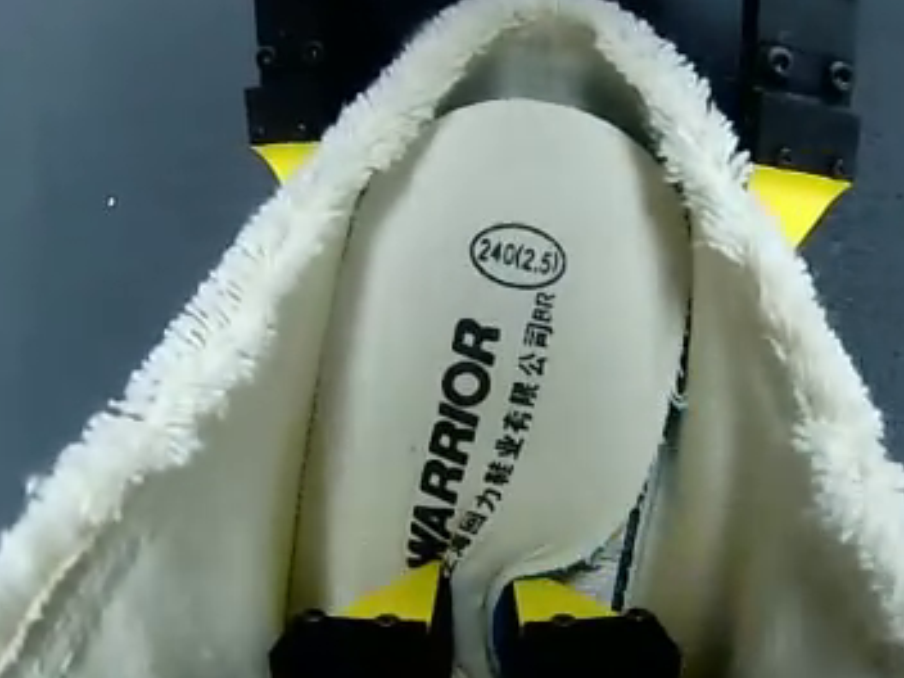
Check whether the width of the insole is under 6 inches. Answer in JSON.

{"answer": true}

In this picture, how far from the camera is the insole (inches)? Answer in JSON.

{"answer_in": 4}

